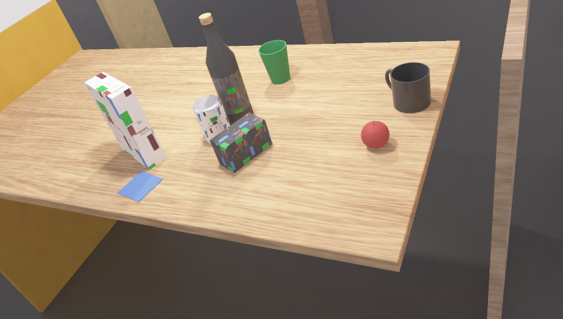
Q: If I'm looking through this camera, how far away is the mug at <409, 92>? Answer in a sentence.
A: Along the camera's viewing axis, the mug at <409, 92> is 1.13 m out.
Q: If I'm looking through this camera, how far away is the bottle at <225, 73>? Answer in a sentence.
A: Along the camera's viewing axis, the bottle at <225, 73> is 1.20 m out.
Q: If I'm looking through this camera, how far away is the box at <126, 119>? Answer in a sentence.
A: Along the camera's viewing axis, the box at <126, 119> is 1.15 m out.
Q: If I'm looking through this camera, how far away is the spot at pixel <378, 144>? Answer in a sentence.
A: Along the camera's viewing axis, the spot at pixel <378, 144> is 1.07 m out.
